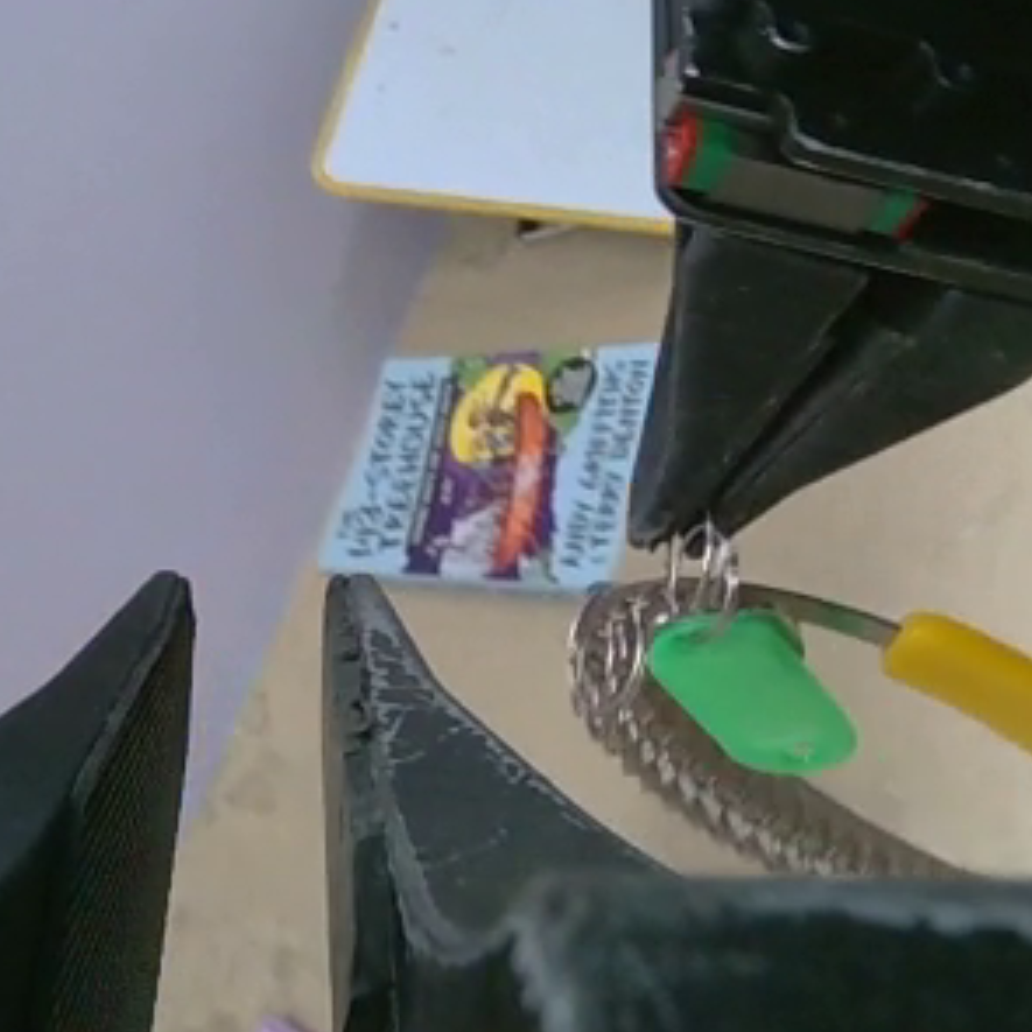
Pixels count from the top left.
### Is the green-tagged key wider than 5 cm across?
No

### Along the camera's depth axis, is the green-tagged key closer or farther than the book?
Closer

